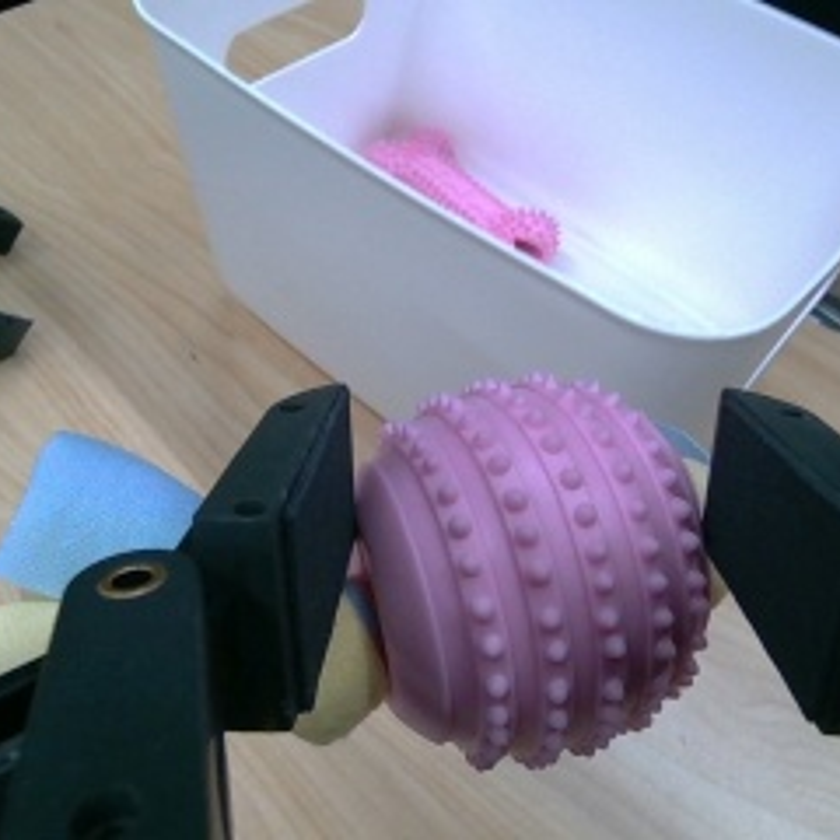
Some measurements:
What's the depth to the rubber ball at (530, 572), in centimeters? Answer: 9.0 centimeters.
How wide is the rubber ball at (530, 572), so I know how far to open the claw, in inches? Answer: 1.7 inches.
